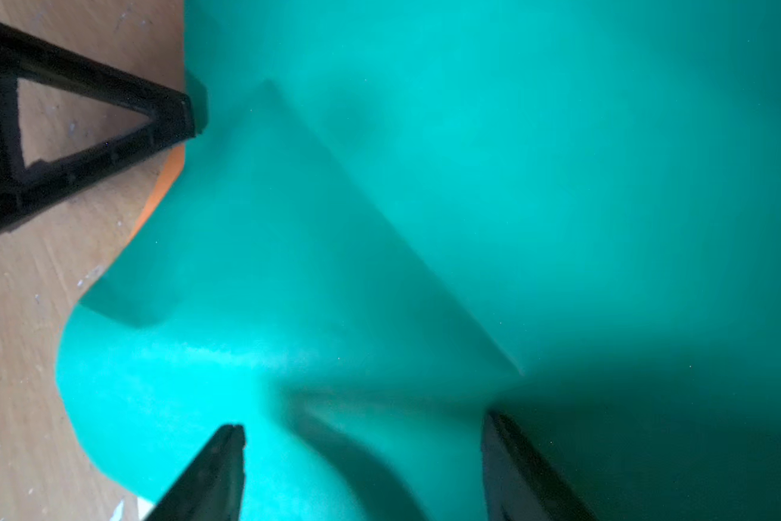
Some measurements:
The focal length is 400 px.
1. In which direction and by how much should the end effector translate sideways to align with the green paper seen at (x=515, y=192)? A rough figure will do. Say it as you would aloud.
four centimetres right
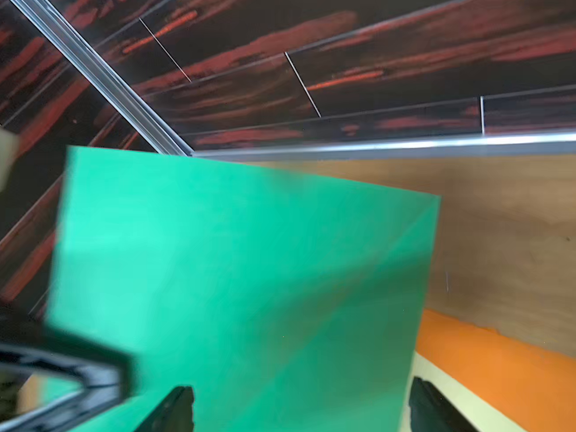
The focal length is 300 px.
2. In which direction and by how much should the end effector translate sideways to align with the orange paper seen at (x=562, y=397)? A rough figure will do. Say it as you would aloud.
nineteen centimetres right
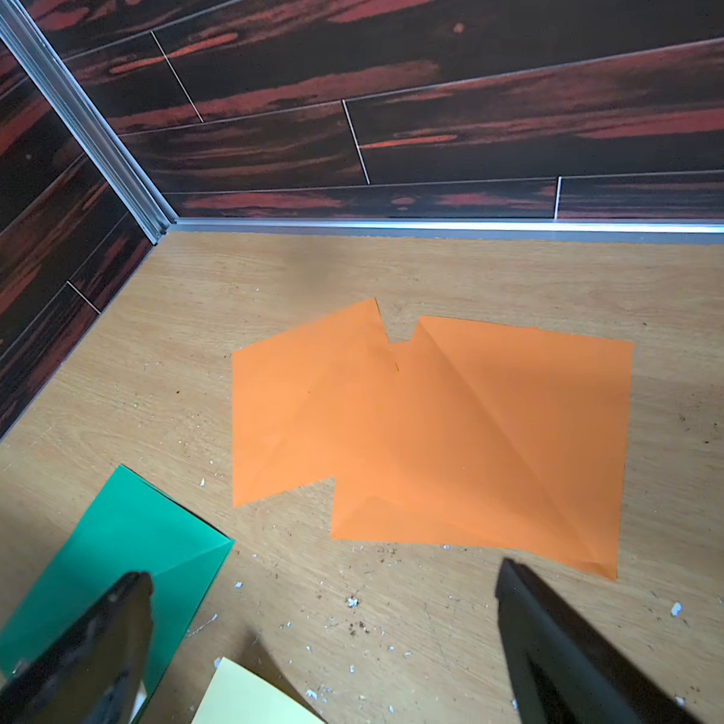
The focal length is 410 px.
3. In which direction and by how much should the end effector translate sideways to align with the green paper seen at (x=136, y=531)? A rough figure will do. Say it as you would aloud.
nineteen centimetres left
